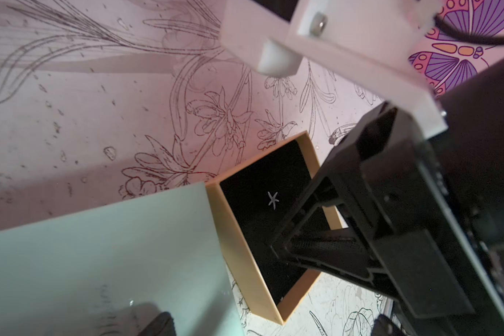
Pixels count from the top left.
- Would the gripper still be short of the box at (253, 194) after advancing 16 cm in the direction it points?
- Nope.
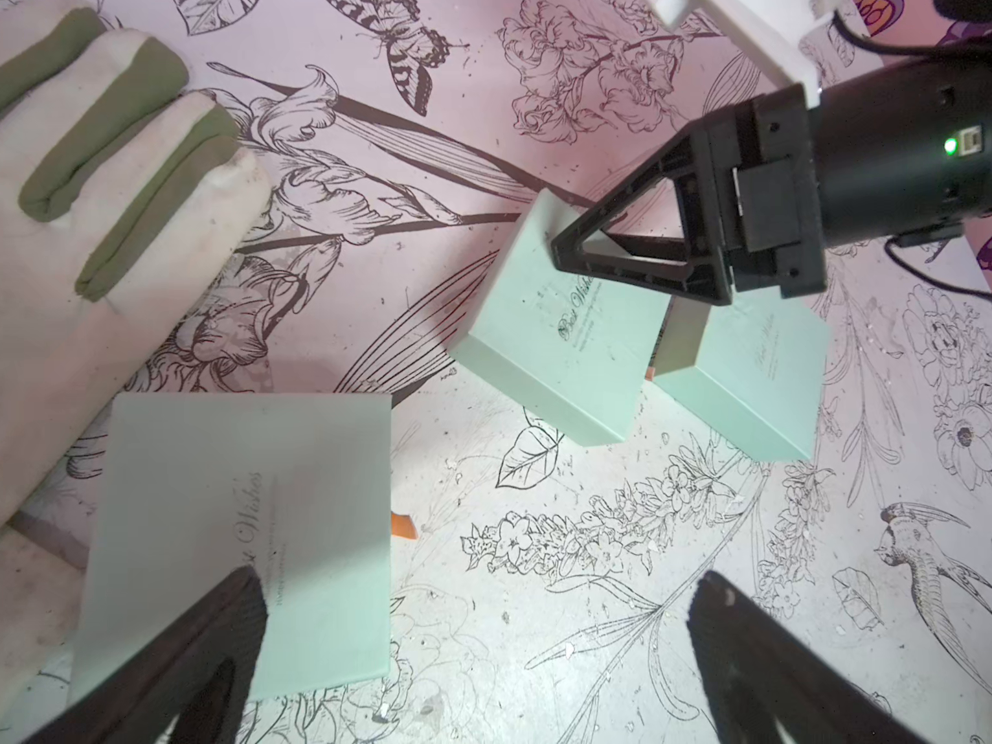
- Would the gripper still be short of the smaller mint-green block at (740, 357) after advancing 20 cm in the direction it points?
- Nope.
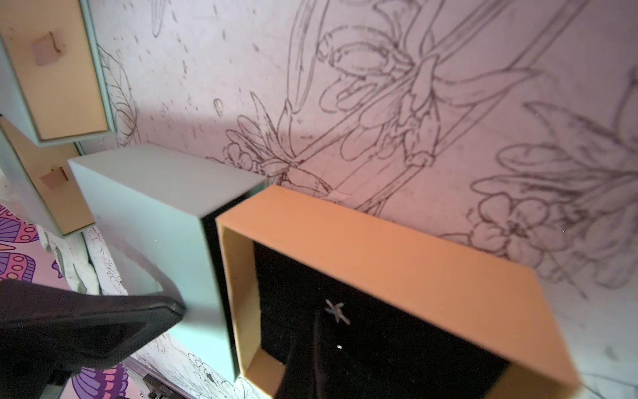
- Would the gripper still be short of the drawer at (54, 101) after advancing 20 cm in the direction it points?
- Nope.
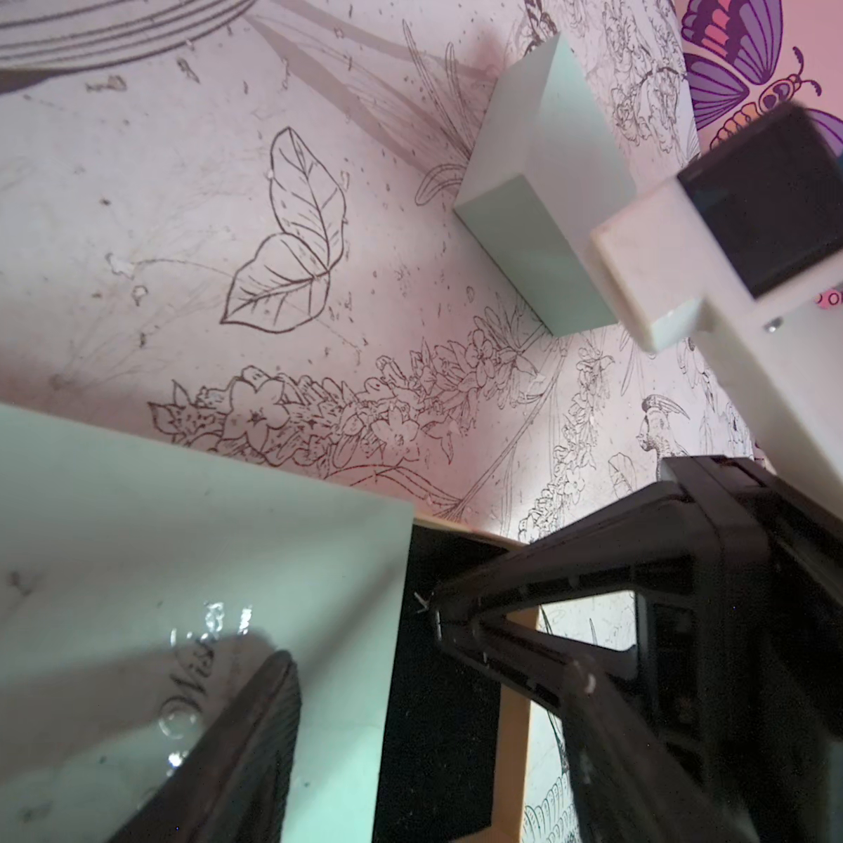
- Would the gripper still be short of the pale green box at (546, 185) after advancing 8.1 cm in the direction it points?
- Yep.
